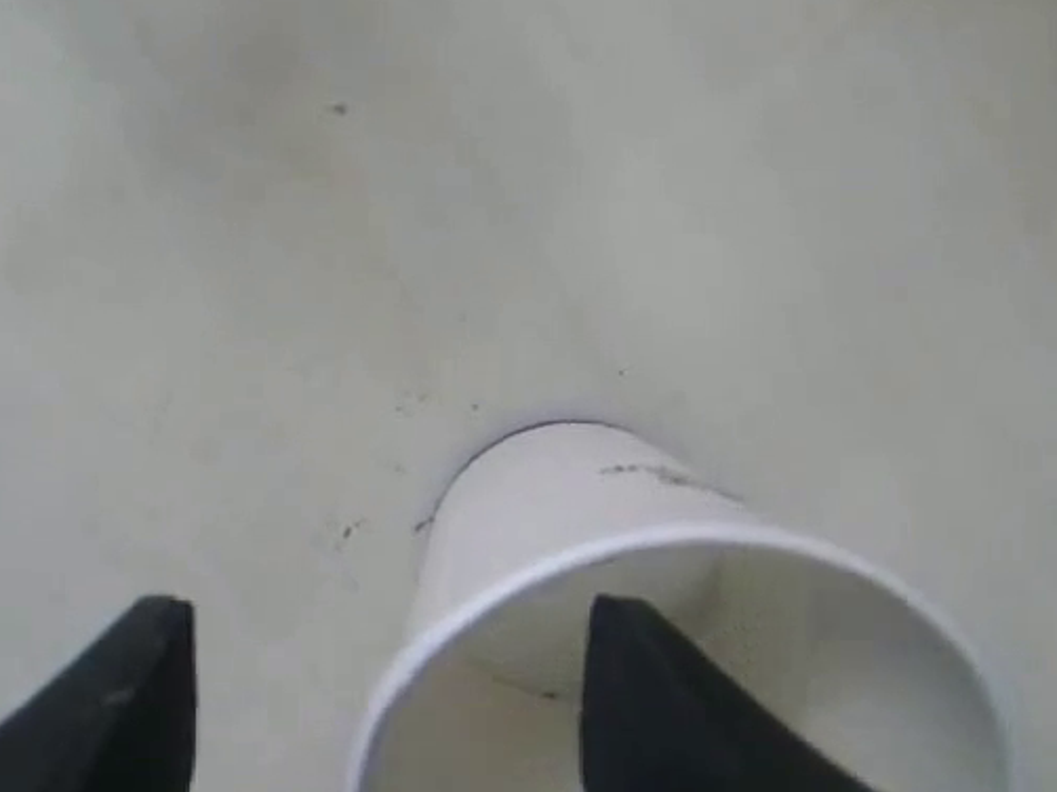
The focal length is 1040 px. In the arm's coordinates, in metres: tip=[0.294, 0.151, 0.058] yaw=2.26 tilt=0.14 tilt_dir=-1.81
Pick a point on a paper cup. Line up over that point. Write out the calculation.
Paper cup: pixel (529, 512)
Spot straight below the gripper: (394, 669)
Error right in the image ≈ 0.016 m
Error up in the image ≈ 0.016 m
Image right, in the arm's axes = (cos(yaw), sin(yaw)) = (cos(2.26), sin(2.26)) = (-0.636, 0.772)
Image up, in the arm's axes = (-sin(yaw), cos(yaw)) = (-0.772, -0.636)
Move = error right × image right + error up × image up = 0.016 × (-0.636, 0.772) + 0.016 × (-0.772, -0.636) = (-0.023, 0.002) m
New position = tip + move = (0.294, 0.151) + (-0.023, 0.002) = (0.271, 0.153) m
Length of the move = √((-0.023)² + 0.002²) = 0.023 m
Lined up to begin with (within 0.02 m)? 0.023 ≥ 0.02, so no
